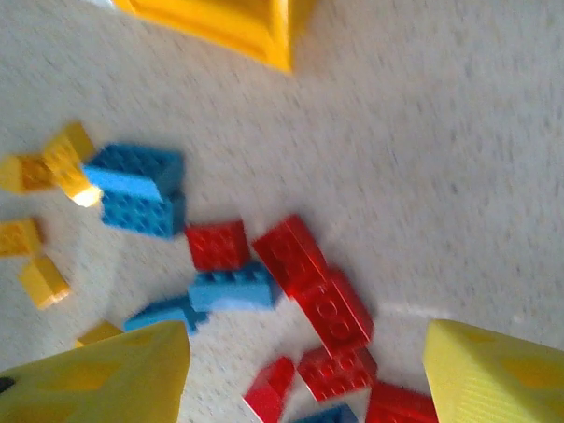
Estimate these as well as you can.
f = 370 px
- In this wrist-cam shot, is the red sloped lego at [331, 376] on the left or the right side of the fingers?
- right
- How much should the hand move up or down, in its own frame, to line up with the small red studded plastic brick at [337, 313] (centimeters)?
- 9.9 cm down
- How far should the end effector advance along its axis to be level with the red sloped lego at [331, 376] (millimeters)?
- 105 mm
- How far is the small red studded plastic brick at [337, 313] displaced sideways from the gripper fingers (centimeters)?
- 2.3 cm to the right
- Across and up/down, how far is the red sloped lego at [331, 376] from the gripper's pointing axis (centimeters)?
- 2.0 cm to the right, then 14.8 cm down
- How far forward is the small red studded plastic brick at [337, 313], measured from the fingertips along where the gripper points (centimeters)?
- 11.5 cm
